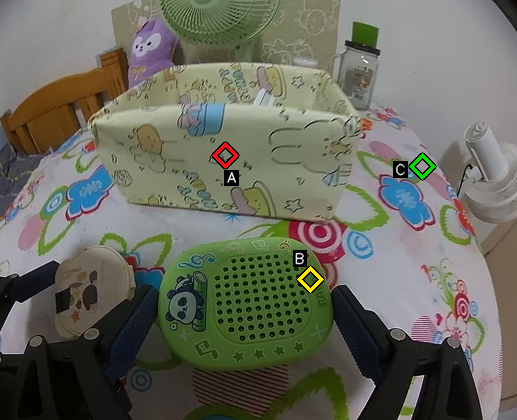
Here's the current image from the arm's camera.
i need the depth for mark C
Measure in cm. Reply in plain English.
The camera is 26.9 centimeters from mark C.
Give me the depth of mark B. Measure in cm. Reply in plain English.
About 11.3 centimeters.
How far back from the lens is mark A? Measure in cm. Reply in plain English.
13.9 centimeters.
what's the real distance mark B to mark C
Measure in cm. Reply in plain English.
Around 29.3 centimeters.
